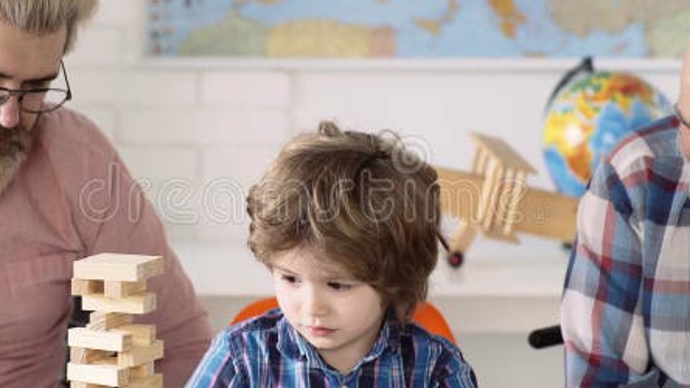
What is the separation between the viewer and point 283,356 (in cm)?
203

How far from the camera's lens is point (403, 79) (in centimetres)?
360

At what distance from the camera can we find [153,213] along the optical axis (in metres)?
2.40

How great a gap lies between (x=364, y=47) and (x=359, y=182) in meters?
1.59

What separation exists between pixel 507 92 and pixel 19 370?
164cm

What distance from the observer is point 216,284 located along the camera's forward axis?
10.3ft

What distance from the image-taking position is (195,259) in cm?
341

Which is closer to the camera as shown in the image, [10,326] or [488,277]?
[10,326]

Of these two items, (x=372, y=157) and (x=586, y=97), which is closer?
(x=372, y=157)

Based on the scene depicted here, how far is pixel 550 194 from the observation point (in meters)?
3.26

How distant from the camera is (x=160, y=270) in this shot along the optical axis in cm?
172

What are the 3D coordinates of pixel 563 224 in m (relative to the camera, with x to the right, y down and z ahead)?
(0.47, 0.07, 3.30)

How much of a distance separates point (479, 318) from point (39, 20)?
1.38m

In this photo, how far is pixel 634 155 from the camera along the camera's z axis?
2149 mm

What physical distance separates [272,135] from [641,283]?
1625mm

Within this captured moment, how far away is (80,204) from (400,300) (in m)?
0.57

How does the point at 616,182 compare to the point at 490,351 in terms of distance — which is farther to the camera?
the point at 490,351

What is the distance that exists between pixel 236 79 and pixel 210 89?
0.07m

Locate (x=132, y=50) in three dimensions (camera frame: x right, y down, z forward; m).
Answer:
(-0.50, -0.34, 3.56)

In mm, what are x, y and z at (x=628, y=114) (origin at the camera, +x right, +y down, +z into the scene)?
(596, -168, 3214)

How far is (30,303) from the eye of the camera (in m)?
2.27
